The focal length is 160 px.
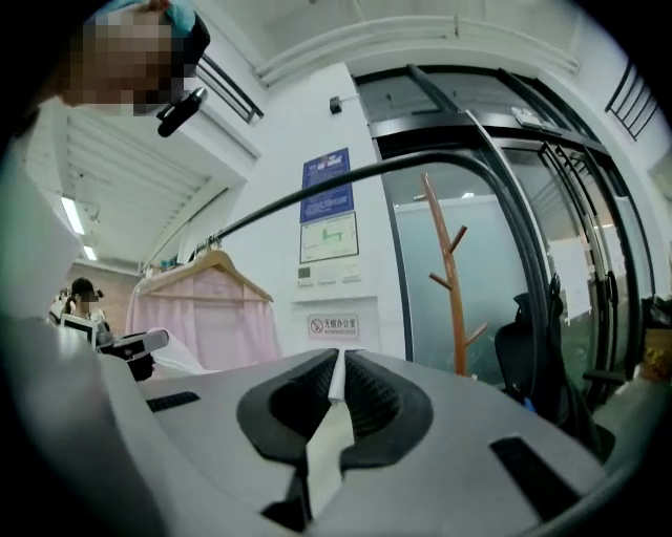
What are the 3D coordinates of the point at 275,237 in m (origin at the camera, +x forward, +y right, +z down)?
(0.867, -0.371, -0.195)

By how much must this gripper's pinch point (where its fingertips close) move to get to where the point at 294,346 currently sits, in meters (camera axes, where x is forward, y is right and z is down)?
(0.628, -0.220, 0.323)

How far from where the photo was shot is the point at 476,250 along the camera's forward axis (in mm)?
799

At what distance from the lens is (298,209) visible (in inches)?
32.94

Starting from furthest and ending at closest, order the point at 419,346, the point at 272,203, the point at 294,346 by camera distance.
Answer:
the point at 419,346 > the point at 294,346 > the point at 272,203

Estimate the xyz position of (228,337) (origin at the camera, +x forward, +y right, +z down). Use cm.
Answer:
(40.8, -34.2, 20.2)

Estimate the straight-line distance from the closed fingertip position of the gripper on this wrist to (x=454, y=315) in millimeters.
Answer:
463

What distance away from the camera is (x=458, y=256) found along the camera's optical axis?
836mm

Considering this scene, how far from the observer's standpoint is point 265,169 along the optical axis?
1.086 meters

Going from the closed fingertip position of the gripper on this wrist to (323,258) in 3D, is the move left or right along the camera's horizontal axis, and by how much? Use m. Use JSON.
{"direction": "left", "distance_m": 0.067}

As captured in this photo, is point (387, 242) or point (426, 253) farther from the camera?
point (426, 253)

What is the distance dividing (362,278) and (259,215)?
1.451ft

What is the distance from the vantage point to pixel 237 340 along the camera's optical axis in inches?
17.20

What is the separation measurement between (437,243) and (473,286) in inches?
13.35

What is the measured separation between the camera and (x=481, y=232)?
799 mm

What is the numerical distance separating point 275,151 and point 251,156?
0.305m

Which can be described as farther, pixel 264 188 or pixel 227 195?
pixel 227 195

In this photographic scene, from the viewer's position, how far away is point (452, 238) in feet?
2.838

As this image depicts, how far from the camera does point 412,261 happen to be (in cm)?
93.8

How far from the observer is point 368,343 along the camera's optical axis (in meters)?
0.620

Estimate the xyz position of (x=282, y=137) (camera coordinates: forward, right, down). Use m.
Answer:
(1.105, -0.499, -1.169)

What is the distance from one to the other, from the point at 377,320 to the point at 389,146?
1362 mm

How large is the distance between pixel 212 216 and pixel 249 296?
55.74 inches

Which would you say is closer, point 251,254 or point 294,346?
point 294,346

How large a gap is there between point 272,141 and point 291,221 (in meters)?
1.051

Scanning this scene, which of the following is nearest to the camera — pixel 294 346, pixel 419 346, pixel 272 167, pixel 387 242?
pixel 387 242

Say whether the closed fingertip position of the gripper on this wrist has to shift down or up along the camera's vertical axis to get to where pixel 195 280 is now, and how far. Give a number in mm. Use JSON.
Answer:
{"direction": "up", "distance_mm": 27}
